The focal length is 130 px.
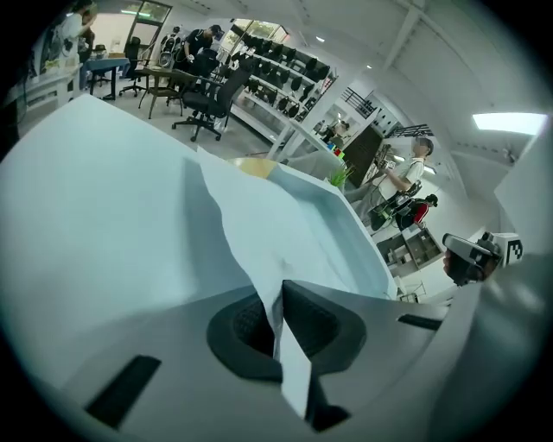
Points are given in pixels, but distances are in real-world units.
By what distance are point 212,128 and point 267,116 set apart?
90.96 inches

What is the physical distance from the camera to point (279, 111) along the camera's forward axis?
1975 millimetres

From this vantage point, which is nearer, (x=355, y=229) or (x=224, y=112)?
(x=355, y=229)

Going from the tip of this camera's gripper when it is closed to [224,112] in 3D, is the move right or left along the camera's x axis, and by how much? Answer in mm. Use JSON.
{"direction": "left", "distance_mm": 667}

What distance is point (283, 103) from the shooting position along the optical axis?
180.8 centimetres

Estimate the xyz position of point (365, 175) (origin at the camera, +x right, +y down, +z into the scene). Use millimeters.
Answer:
(3436, -1665, 4379)

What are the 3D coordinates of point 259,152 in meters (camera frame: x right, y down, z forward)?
(-0.300, -1.101, 2.022)

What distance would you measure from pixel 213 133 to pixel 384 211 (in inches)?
97.70

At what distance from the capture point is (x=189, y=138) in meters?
1.271

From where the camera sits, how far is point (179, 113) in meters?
1.428

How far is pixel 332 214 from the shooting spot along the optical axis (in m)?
0.326

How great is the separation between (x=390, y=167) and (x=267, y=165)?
148.2cm

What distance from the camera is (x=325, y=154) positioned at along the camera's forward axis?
79.6 centimetres

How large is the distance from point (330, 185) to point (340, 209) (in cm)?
7.6

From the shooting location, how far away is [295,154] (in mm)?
2958

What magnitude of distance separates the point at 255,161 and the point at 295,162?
0.518 m

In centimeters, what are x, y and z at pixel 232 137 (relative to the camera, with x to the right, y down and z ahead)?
(-72.8, -129.0, 182.2)

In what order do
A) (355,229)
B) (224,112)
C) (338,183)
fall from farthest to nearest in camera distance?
(224,112)
(338,183)
(355,229)

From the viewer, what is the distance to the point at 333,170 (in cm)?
83.2

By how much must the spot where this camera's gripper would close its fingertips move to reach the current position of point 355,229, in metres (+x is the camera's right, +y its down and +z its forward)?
(0.177, -0.027, 0.172)

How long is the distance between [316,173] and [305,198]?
65.0 cm

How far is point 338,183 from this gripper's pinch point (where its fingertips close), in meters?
0.385

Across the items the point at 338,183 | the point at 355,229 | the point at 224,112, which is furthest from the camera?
the point at 224,112

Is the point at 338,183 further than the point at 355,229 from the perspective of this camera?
Yes

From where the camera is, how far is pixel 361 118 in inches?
208.90
